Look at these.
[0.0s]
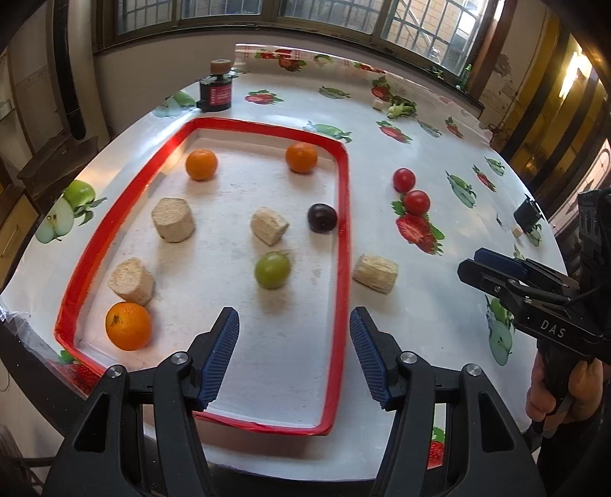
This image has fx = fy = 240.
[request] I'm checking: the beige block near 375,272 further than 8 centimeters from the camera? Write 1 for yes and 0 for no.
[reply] 1
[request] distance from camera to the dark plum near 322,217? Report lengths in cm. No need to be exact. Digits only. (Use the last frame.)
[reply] 20
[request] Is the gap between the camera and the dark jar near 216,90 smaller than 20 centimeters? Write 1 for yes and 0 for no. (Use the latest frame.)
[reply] 0
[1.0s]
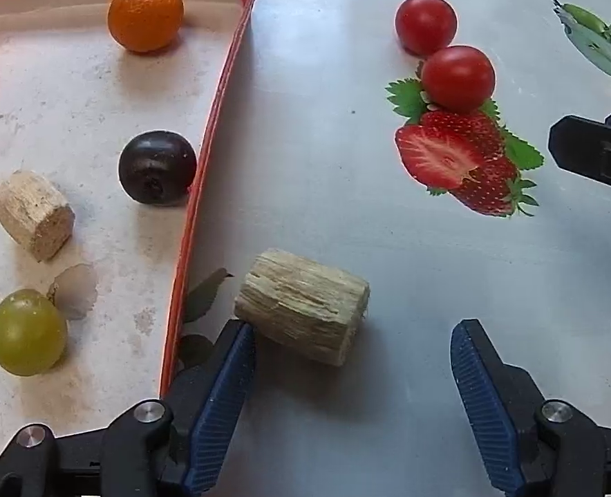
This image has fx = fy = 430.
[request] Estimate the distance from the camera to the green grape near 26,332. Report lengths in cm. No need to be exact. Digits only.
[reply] 11
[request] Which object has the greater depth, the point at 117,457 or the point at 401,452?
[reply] point at 401,452
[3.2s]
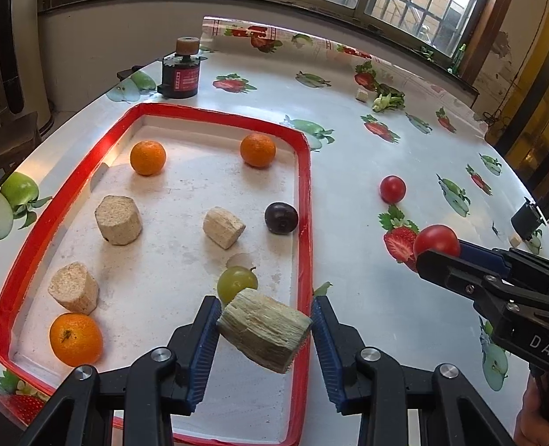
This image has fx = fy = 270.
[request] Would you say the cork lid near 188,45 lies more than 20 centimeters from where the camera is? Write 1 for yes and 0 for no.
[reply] 1
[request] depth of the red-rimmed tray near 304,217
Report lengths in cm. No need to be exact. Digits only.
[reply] 23
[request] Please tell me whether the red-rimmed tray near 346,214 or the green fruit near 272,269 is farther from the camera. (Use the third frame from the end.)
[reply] red-rimmed tray
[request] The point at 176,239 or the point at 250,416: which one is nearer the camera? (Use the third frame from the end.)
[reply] point at 250,416
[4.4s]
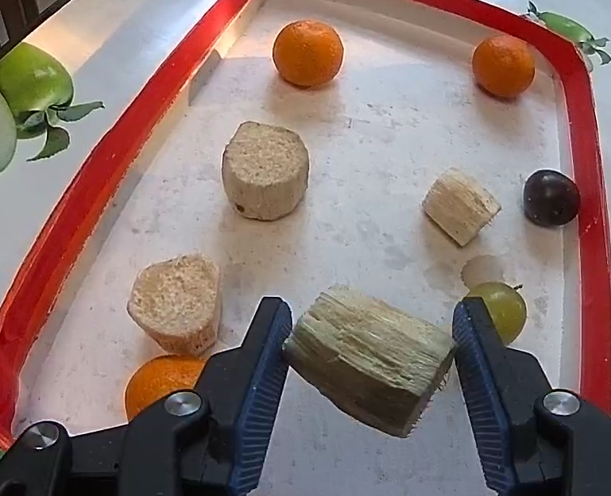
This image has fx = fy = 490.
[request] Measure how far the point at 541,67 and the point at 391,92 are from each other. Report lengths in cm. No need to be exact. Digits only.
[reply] 11
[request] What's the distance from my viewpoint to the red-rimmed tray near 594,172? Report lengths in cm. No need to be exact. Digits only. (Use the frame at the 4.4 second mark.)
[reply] 21
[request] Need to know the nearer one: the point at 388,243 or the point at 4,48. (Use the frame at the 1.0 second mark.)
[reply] point at 388,243
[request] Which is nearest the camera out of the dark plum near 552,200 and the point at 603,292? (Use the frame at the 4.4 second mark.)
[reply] point at 603,292
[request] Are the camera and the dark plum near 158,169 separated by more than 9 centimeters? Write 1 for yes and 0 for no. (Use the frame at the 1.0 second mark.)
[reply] 1
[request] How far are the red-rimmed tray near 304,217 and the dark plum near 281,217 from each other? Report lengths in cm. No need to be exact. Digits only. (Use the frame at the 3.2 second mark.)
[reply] 2
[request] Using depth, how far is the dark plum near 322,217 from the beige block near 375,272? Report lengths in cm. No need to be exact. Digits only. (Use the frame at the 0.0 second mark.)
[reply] 7
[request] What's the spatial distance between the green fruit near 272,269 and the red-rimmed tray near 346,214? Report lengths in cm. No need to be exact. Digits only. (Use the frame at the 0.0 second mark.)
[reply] 8
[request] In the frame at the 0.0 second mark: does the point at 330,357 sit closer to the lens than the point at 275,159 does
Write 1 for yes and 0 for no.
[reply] 1
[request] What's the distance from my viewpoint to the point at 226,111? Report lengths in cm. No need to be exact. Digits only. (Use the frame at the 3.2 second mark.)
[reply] 35
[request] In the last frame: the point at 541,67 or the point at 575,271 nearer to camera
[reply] point at 575,271
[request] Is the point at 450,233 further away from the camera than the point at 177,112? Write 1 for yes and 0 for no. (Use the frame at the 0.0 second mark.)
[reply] 0
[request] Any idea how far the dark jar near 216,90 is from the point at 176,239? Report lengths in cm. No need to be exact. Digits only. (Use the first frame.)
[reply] 28
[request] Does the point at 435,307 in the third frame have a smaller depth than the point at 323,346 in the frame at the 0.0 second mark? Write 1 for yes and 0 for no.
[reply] 0
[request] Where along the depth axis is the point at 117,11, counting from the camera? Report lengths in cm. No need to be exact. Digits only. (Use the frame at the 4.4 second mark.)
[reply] 24
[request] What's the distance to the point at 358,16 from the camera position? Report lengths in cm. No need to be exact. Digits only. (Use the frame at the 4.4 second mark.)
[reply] 27
